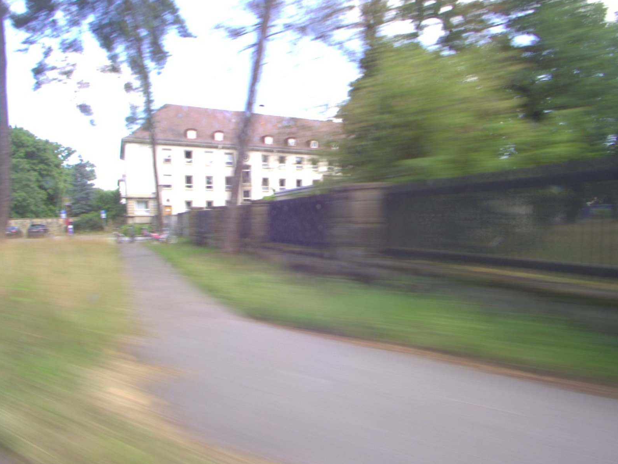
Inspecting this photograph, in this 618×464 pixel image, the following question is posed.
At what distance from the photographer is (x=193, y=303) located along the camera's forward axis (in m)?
6.61

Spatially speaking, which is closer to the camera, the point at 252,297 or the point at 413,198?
the point at 252,297

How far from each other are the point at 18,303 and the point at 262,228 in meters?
8.99

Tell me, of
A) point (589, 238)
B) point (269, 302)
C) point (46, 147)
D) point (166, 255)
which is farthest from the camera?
point (46, 147)

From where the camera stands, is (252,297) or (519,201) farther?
(252,297)

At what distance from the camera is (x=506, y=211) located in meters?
5.21

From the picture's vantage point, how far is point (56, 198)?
7453 cm

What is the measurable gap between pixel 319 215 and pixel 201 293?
3.67m

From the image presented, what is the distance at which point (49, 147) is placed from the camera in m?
75.1

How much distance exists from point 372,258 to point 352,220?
851 millimetres

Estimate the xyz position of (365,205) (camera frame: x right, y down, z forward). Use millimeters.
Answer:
(1103, -500, 7708)

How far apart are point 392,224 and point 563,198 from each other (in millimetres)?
2997

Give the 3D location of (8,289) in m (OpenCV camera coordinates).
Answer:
(-3.72, 0.68, 4.51)

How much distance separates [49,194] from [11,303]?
3162 inches

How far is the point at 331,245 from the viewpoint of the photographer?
9.27m

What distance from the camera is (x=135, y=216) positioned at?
168 feet

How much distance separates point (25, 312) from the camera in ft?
14.3

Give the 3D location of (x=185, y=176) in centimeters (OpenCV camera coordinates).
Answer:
(-1786, -773, 5439)

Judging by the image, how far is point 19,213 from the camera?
55.8 meters

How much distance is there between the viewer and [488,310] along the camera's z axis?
17.1 feet

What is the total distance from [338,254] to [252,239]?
5.74 metres

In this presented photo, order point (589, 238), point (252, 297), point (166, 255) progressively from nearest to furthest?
1. point (589, 238)
2. point (252, 297)
3. point (166, 255)

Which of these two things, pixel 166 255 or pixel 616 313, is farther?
pixel 166 255
